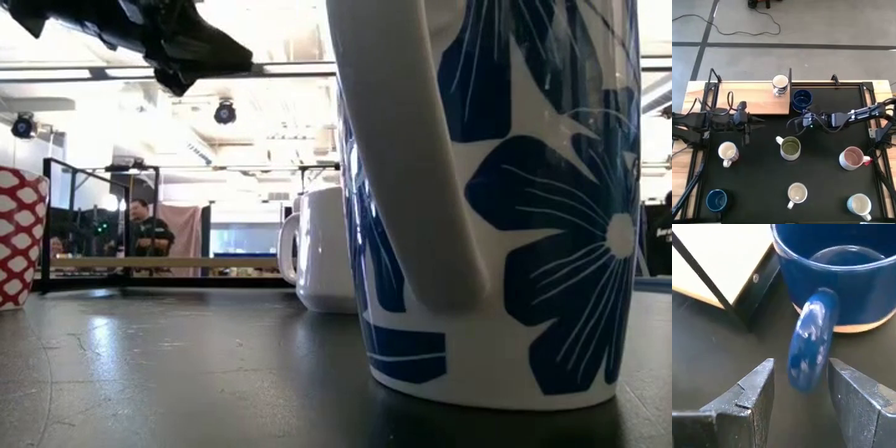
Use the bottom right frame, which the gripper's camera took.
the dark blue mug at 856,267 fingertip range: 6.2 centimeters
